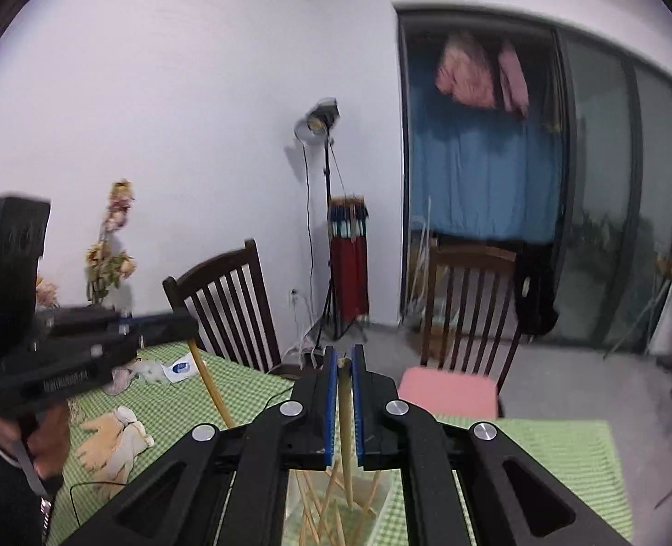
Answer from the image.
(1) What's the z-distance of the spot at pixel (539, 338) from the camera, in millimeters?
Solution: 1718 millimeters
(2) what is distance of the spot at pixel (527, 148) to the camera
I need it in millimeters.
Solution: 2107 millimeters
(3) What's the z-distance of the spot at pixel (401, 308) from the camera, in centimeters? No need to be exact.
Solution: 205 centimeters
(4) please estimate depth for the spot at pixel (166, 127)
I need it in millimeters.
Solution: 773 millimeters
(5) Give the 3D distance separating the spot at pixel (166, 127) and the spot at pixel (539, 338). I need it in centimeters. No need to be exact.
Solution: 257 centimeters
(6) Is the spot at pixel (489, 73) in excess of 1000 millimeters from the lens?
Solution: Yes
